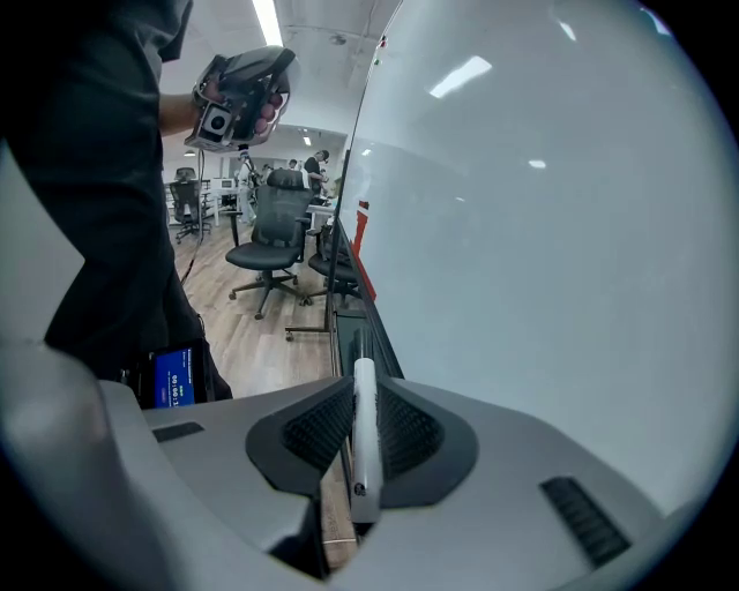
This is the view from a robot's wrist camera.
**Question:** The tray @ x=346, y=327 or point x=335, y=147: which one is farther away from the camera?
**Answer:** point x=335, y=147

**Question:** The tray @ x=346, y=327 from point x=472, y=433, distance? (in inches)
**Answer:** 6.5 inches

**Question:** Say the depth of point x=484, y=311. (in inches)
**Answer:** 3.1 inches

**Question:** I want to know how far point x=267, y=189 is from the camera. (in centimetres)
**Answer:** 141.3 centimetres

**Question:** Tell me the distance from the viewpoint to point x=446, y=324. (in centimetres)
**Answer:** 10.6 centimetres

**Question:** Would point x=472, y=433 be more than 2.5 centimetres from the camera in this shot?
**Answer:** yes

